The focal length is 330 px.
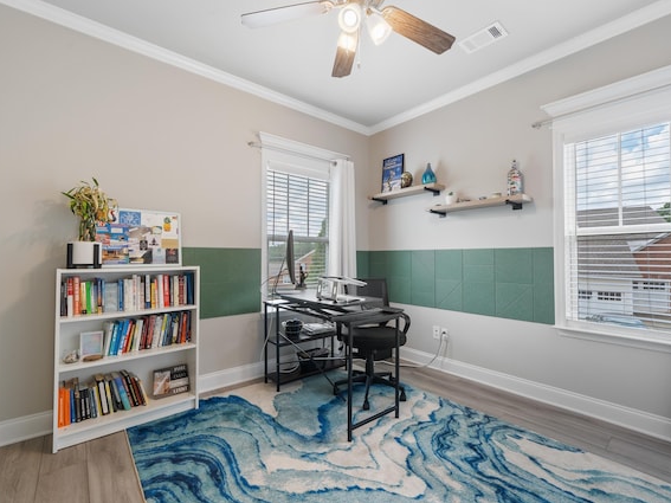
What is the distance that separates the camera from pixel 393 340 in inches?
101

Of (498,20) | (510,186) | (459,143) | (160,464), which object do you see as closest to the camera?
(160,464)

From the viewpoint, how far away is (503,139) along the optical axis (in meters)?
2.80

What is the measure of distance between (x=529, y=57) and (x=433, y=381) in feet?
9.45

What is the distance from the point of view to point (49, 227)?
2.21 metres

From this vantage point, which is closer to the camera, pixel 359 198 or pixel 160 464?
pixel 160 464

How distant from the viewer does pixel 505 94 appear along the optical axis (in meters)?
2.79

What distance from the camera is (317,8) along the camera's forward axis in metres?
1.67

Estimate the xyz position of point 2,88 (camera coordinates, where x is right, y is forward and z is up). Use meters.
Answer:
(-2.06, 2.09, 1.01)

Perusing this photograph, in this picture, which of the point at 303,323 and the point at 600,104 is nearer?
the point at 600,104

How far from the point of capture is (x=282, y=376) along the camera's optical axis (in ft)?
9.71

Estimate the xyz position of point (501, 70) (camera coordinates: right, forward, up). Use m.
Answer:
(1.44, 2.77, 1.57)

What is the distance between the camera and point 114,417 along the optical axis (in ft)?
7.12

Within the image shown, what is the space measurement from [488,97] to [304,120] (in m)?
1.81

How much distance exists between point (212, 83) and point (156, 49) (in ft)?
1.48

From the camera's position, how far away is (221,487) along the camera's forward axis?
1664mm

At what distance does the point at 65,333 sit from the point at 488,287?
3.27 m

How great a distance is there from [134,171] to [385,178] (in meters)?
2.49

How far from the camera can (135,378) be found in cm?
236

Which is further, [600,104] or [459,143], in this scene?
[459,143]

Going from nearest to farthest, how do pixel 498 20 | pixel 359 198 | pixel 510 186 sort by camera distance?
pixel 498 20 → pixel 510 186 → pixel 359 198

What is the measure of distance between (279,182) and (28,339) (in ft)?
7.26

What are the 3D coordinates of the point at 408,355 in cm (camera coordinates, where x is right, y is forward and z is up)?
(81, 353, -114)
